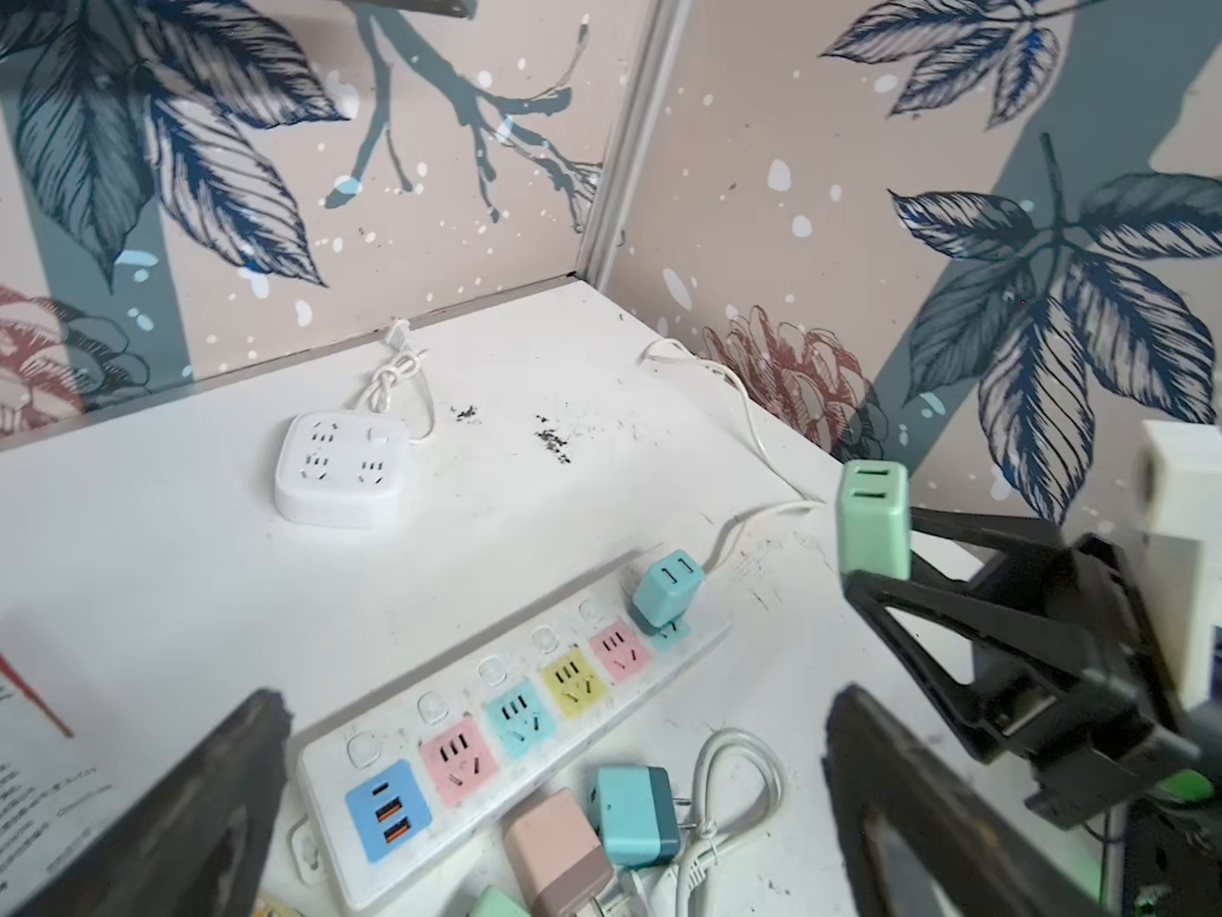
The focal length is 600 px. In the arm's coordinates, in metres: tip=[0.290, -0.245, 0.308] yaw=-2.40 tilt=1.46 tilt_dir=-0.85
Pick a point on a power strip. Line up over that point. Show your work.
Power strip: at (448, 752)
Where the gripper would land: below the picture
Error right in the picture ≈ -0.001 m
Error up in the picture ≈ 0.122 m
Picture right, in the arm's axes = (cos(yaw), sin(yaw)) = (cos(-2.40), sin(-2.40)) = (-0.737, -0.675)
Picture up, in the arm's axes = (-sin(yaw), cos(yaw)) = (0.675, -0.737)
Move = error right × picture right + error up × picture up = -0.001 × (-0.737, -0.675) + 0.122 × (0.675, -0.737) = (0.083, -0.089) m
Target = tip + move = (0.290, -0.245) + (0.083, -0.089) = (0.373, -0.334) m
Distance to move = √(0.083² + (-0.089)²) = 0.122 m
Lined up before moving (within 0.02 m)? 0.122 ≥ 0.02, so no
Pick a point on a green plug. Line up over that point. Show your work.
Green plug: at (872, 509)
Where the gripper would land: below the picture
Error right in the picture ≈ 0.152 m
Error up in the picture ≈ 0.129 m
Picture right, in the arm's axes = (cos(yaw), sin(yaw)) = (cos(-2.40), sin(-2.40)) = (-0.737, -0.675)
Picture up, in the arm's axes = (-sin(yaw), cos(yaw)) = (0.675, -0.737)
Move = error right × picture right + error up × picture up = 0.152 × (-0.737, -0.675) + 0.129 × (0.675, -0.737) = (-0.025, -0.198) m
Target = tip + move = (0.290, -0.245) + (-0.025, -0.198) = (0.265, -0.443) m
Distance to move = √((-0.025)² + (-0.198)²) = 0.200 m
Lined up before moving (within 0.02 m)? 0.200 ≥ 0.02, so no
